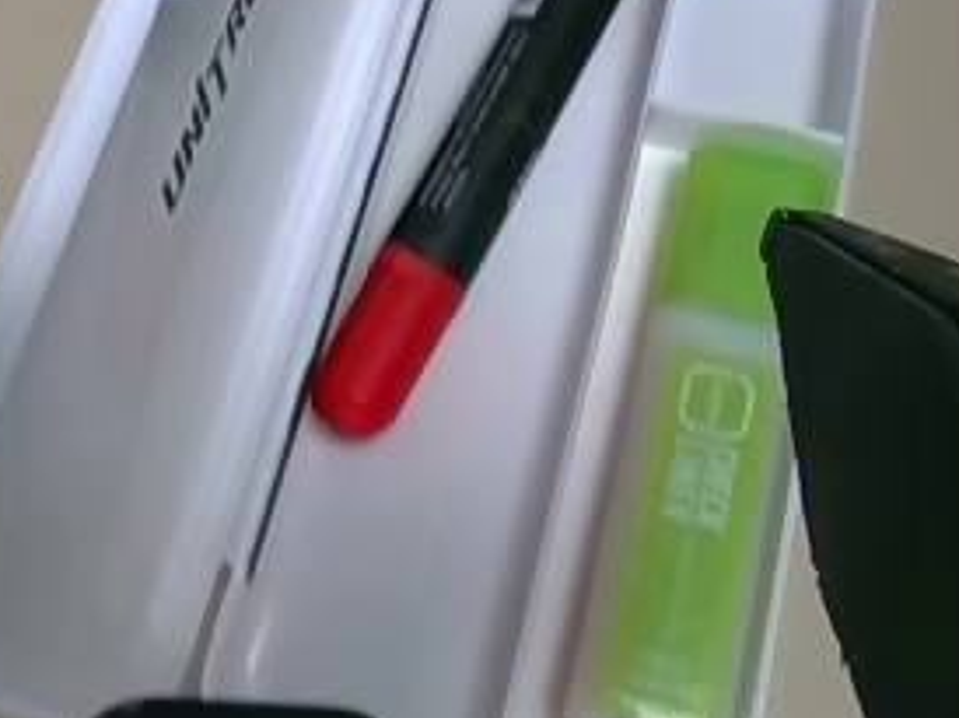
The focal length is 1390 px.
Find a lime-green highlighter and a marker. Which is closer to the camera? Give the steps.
Lime-green highlighter: pixel (691, 527), depth ≈ 22.4 cm
Marker: pixel (512, 106), depth ≈ 26.0 cm
Compare the depths: 22.4 < 26.0
Closer: lime-green highlighter
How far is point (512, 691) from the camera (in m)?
0.226
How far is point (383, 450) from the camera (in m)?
0.246
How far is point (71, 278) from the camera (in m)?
0.182
